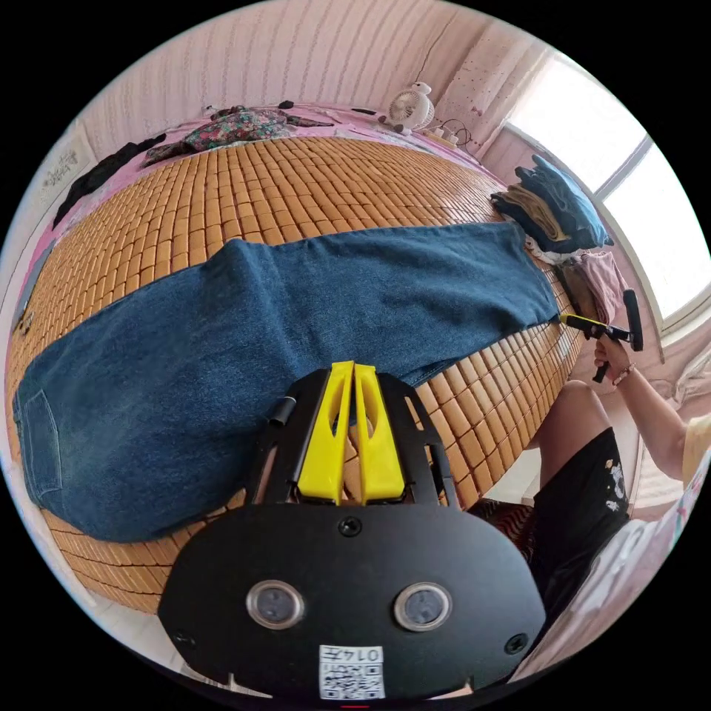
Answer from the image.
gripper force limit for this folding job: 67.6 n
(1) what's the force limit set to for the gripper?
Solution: the gripper force limit is 67.6 n.
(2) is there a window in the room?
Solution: yes, on the right
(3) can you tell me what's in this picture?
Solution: a fisheye view of a pair of blue jeans laid out on a tiled brown mat, with a black and yellow gripper in front, a person holding another gripper on the right, and piles of clothes near a window.
(4) How far is the blue jeans at (296, 311) from where the picture was taken (cm)?
Solution: 18.9 centimetres
(5) Estimate the real-world distance between the surface at (445, 416) and the blue jeans at (296, 311). Measure in cm.
Solution: 18.6 centimetres
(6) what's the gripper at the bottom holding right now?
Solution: nothing, its jaws look empty
